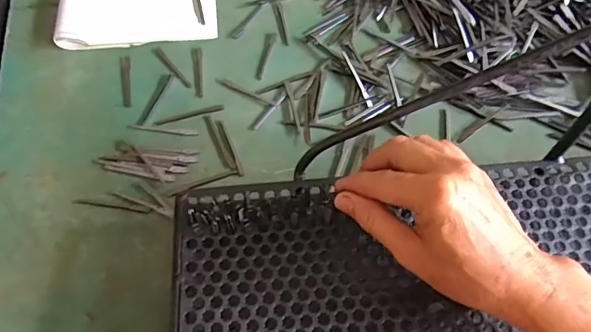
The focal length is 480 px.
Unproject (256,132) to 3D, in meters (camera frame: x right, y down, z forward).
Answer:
(-0.038, -0.033, 0.471)

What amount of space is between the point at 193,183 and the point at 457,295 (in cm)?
25.9

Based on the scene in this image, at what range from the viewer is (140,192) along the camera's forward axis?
0.438 meters

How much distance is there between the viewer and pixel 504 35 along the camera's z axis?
514mm

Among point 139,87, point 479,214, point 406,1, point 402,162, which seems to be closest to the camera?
point 479,214

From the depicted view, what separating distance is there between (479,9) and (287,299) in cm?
38.9

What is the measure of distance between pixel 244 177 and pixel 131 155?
0.110m

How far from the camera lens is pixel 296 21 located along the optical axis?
547 mm

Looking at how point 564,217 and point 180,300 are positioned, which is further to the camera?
point 564,217

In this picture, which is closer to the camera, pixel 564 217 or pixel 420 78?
pixel 564 217

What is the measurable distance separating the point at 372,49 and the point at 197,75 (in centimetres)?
19.2

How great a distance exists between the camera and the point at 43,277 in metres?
0.397

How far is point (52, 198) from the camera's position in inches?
17.22

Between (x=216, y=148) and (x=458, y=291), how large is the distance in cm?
26.9

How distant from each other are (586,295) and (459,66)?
295mm

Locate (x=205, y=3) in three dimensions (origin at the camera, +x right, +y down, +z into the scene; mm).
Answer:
(-105, -189, 560)

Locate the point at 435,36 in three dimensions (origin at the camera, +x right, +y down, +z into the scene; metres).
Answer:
(0.153, -0.141, 0.524)

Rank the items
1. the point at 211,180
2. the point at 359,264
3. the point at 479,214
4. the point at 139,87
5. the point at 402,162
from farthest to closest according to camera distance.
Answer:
the point at 139,87 > the point at 211,180 > the point at 359,264 > the point at 402,162 > the point at 479,214

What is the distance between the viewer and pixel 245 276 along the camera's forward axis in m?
0.332

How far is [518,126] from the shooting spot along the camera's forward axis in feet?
1.552

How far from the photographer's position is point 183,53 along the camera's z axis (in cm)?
52.1

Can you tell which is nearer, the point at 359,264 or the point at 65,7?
the point at 359,264

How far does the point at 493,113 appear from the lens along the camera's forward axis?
1.571ft
